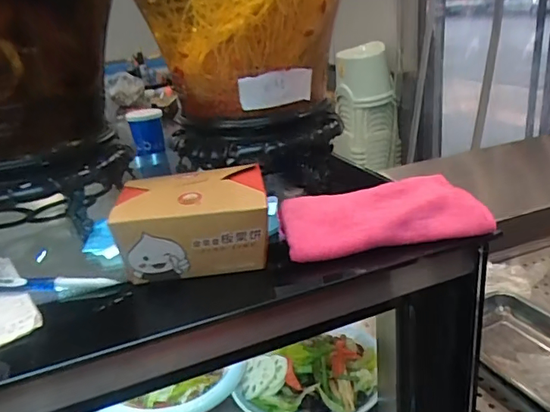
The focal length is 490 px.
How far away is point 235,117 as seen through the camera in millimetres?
515

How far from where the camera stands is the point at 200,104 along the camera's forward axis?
1.660ft

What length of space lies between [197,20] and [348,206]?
0.874 ft

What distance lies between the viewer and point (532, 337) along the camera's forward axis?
889 mm

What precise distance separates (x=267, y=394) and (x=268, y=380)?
0.016 metres

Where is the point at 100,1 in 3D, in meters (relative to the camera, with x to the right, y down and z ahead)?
(-0.172, -0.202, 0.481)

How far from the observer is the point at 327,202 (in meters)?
0.484

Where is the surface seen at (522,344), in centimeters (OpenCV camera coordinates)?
(44.2, 24.8, 87.4)

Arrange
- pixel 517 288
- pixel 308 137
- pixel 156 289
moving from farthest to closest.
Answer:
pixel 517 288, pixel 308 137, pixel 156 289

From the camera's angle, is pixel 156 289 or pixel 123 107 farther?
pixel 123 107

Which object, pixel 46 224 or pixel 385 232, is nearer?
pixel 385 232

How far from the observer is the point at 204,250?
40.6 centimetres

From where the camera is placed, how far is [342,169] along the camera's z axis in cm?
64.0

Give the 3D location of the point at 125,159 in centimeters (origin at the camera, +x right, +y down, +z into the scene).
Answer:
(-16.9, -5.2, 55.1)

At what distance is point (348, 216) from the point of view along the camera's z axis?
0.457m

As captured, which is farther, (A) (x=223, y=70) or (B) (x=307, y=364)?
(B) (x=307, y=364)

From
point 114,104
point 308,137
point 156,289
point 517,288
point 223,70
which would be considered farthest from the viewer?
point 114,104

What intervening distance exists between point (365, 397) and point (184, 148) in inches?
15.06

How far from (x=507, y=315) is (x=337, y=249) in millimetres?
655

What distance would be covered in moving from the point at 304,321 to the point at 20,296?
0.242 meters

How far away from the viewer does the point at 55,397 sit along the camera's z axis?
357 millimetres

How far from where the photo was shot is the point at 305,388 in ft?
2.005

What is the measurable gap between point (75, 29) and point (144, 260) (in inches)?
8.81
